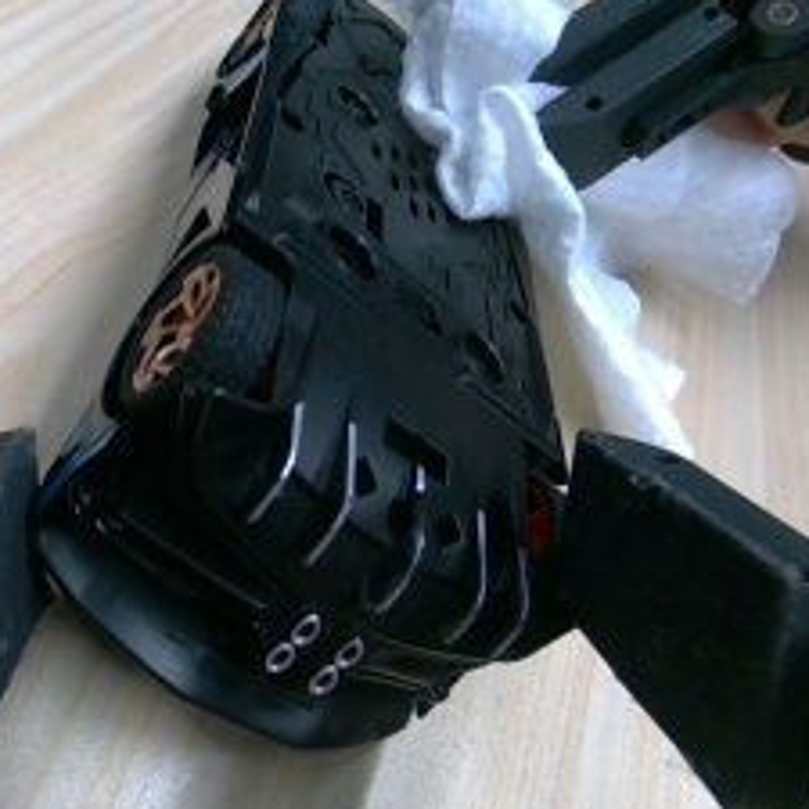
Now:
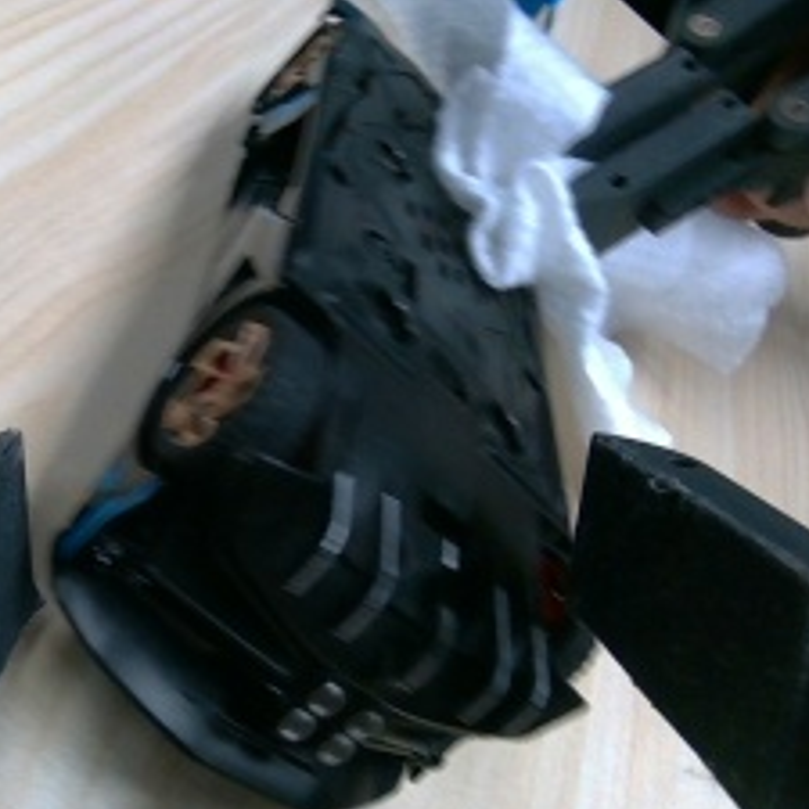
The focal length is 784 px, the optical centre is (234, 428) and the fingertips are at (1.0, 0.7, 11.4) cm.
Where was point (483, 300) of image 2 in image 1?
[460, 235]
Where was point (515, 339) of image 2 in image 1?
[499, 274]
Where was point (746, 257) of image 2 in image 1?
[752, 179]
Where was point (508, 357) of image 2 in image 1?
[489, 291]
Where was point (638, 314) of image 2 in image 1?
[643, 249]
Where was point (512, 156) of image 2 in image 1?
[476, 85]
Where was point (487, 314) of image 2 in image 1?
[465, 250]
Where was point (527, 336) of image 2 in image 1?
[513, 271]
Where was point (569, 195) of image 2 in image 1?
[535, 118]
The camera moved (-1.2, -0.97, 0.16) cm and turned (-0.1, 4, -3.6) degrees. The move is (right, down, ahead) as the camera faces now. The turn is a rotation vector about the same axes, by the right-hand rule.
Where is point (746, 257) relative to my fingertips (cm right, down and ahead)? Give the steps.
Match in image 1: (752, 179)
Lens distortion: small
Without the rotation = (752, 179) rotated by (0.1, -4, 3.6) degrees = (691, 218)
Parallax in x = 691 - 746 = -55 px
Pixels from centre = 691 - 234 = 457 px
Depth = (focal length · move right - pixels from centre · move ahead) / parallax = (784 · (-1.2) - 457 · 0.16) / (-55) = (-940.8 - 73.12) / (-55) = -1013.92 / (-55) = 18.4 cm
Right of the camera ≈ 12.2 cm
Down from the camera ≈ -4.1 cm
Offset = (right, down, depth) - fingertips = (12.2, -4.1, 18.4) - (1.0, 0.7, 11.4) = (11.2, -4.8, 7.0) cm
Between the fingers? no
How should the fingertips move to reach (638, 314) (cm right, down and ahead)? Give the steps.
Match in image 1: (643, 249)
Lens distortion: small
Without the rotation = (643, 249) rotated by (0.1, -4, 3.6) degrees = (586, 277)
Parallax in x = 586 - 638 = -52 px
Pixels from centre = 586 - 234 = 352 px
Depth = (focal length · move right - pixels from centre · move ahead) / parallax = (784 · (-1.2) - 352 · 0.16) / (-52) = (-940.8 - 56.32) / (-52) = -997.12 / (-52) = 19.2 cm
Right of the camera = (x - centre x) · depth / focal length = (638 - 234) · 19.2 / 784 = 9.9 cm
Down from the camera = (y - centre y) · depth / focal length = (314 - 428) · 19.2 / 784 = -2.8 cm
Offset = (right, down, depth) - fingertips = (9.9, -2.8, 19.2) - (1.0, 0.7, 11.4) = (8.9, -3.5, 7.8) cm
Between the fingers? no
